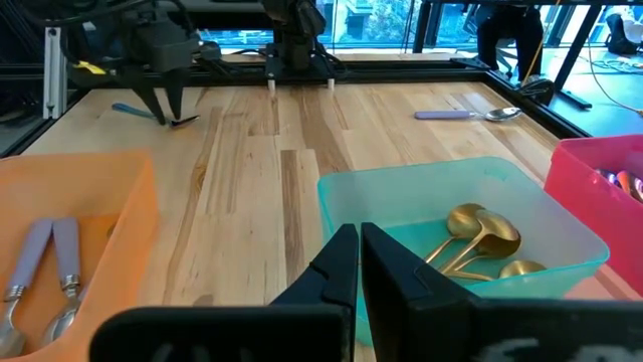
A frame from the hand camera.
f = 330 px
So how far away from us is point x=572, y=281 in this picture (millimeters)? 225
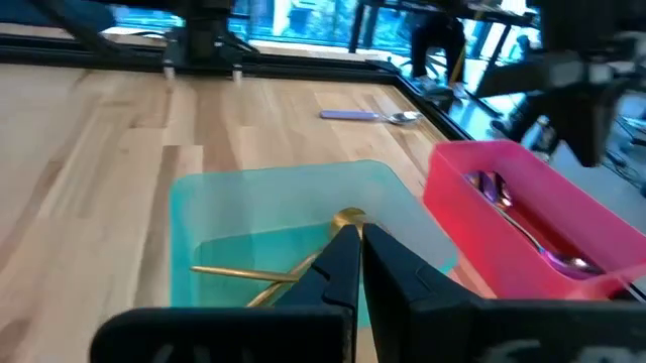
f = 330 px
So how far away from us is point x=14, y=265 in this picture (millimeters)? 239
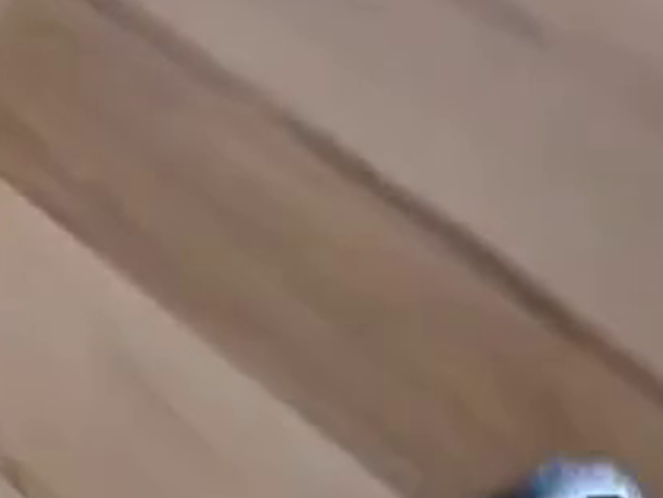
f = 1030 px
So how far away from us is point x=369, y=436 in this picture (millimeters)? 174
